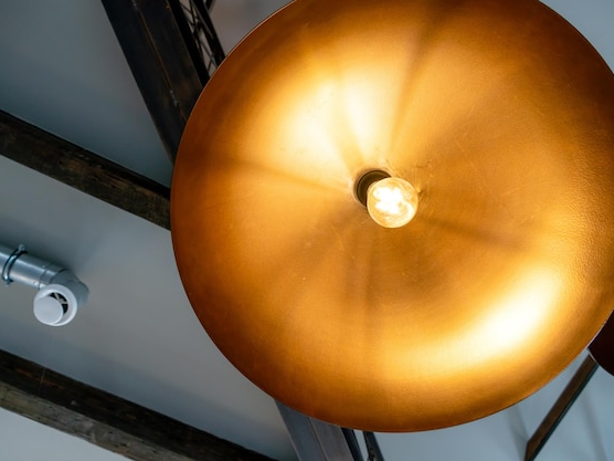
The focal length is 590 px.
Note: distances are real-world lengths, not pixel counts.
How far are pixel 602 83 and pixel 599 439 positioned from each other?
13.3ft

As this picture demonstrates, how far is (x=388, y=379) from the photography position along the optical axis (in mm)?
942

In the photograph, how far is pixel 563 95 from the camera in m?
0.81

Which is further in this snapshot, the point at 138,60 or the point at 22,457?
the point at 22,457

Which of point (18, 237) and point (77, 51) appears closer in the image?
point (77, 51)

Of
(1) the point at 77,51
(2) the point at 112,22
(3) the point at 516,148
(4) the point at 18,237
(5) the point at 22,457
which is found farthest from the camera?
(5) the point at 22,457

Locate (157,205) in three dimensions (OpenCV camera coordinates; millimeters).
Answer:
(-715, -121, 2804)

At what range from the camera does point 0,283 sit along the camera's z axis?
11.3 feet

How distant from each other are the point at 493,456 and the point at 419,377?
12.3 feet

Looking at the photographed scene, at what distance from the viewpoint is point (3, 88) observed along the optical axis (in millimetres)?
2840

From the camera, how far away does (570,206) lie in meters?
0.84

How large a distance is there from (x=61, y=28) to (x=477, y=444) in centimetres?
370

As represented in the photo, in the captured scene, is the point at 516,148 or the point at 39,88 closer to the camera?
the point at 516,148

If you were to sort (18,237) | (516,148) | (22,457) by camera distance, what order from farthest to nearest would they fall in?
(22,457) > (18,237) > (516,148)

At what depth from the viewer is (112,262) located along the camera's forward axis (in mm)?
3320

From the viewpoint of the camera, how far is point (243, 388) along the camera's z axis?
12.0ft

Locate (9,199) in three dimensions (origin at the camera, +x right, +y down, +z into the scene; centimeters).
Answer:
(-161, -17, 316)

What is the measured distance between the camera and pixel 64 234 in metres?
3.24

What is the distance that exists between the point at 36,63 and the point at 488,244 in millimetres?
2585

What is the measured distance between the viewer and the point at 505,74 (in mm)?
818

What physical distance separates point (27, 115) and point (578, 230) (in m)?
2.77

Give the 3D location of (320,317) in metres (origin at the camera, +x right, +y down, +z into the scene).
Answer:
(0.02, 0.14, 0.94)

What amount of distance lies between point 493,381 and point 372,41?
54 cm
